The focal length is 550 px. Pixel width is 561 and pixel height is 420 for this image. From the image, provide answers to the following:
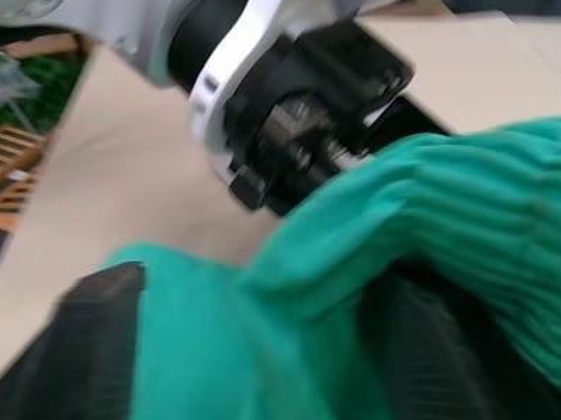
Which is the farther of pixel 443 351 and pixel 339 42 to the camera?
pixel 339 42

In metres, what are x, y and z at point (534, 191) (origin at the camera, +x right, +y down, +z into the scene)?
(0.030, -0.002, 0.069)

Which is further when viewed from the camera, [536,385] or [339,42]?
[339,42]

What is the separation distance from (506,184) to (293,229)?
30mm

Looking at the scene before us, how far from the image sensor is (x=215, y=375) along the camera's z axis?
0.558 ft

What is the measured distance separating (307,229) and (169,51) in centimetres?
13.8

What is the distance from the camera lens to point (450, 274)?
0.08 meters

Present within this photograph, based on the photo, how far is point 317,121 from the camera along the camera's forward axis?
0.16 meters

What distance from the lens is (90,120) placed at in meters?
0.38

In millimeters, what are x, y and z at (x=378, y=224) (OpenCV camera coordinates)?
(14, 2, 80)

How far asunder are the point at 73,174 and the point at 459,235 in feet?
0.96

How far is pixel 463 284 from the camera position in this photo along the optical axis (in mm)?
80

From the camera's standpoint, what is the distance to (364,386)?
0.311 ft

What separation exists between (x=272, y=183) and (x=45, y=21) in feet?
0.34

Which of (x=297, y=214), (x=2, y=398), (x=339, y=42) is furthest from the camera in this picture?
(x=339, y=42)

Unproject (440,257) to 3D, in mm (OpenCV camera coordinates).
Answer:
(23, 7, 80)

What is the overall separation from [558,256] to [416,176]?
21 mm

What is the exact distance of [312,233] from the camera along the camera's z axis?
3.31 inches

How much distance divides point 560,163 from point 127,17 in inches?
6.55

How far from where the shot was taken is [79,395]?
0.06m

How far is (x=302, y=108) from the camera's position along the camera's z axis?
16.3cm

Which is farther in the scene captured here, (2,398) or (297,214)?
(297,214)

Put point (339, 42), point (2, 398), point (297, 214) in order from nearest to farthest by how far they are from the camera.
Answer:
point (2, 398), point (297, 214), point (339, 42)
